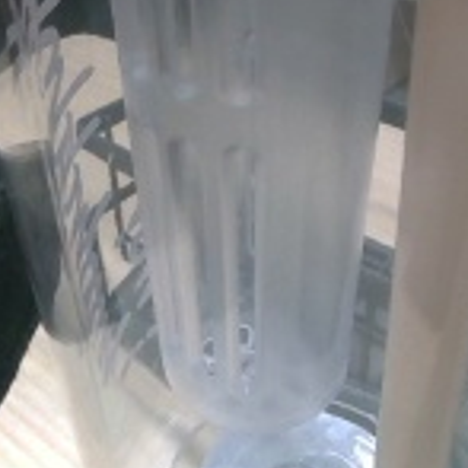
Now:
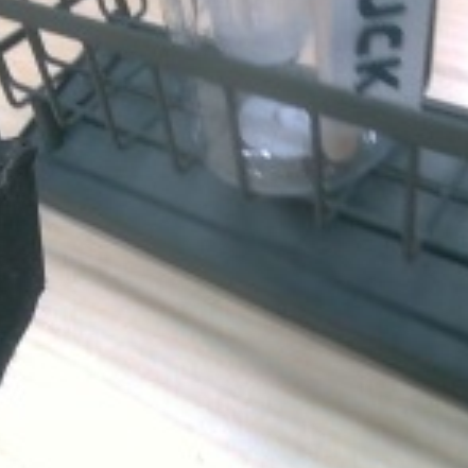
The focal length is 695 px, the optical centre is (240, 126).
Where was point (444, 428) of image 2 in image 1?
out of view
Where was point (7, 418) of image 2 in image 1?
out of view
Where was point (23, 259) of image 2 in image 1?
on the gripper
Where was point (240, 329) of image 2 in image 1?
out of view
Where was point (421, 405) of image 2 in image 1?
out of view
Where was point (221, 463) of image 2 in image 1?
out of view
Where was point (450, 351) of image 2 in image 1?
out of view
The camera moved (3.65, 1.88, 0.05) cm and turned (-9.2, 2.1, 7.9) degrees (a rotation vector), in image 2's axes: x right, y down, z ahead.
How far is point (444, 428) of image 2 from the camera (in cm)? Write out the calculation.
In image 1: out of view, so can't triangulate
Estimated depth ≈ 20.7 cm
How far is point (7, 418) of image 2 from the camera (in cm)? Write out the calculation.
In image 1: out of view, so can't triangulate
Estimated depth ≈ 22.4 cm
